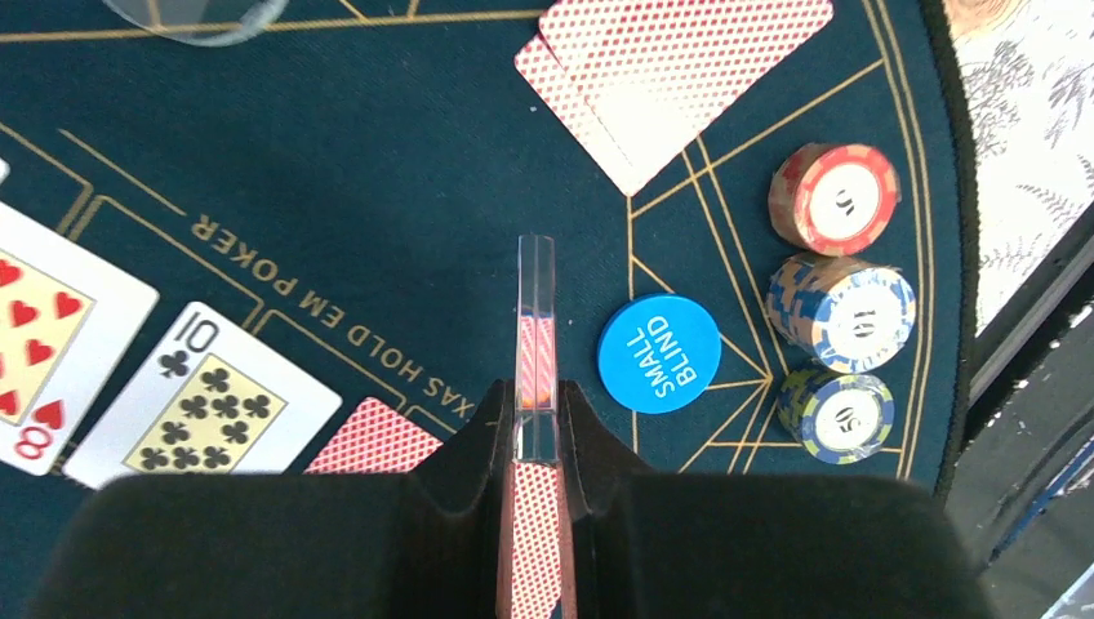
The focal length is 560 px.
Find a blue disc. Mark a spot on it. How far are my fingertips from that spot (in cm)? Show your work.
Where the fingertips would meet: pixel (541, 385), depth ≈ 14.9 cm
Blue disc: pixel (659, 355), depth ≈ 21.9 cm
Ahead = object depth - fingertip depth = 21.9 - 14.9 = 7.0 cm
Right of the fingertips ≈ 4.6 cm
Down from the fingertips ≈ -0.3 cm
Straight-line distance = √(ahead² + right² + down²) = √(7.0² + 4.6² + (-0.3)²) = 8.4 cm
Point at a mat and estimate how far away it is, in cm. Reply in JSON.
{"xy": [323, 156], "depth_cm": 18.6}
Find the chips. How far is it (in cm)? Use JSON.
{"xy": [836, 197], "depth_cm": 19.8}
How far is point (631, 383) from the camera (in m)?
0.222
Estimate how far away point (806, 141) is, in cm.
20.7
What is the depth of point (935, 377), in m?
0.245
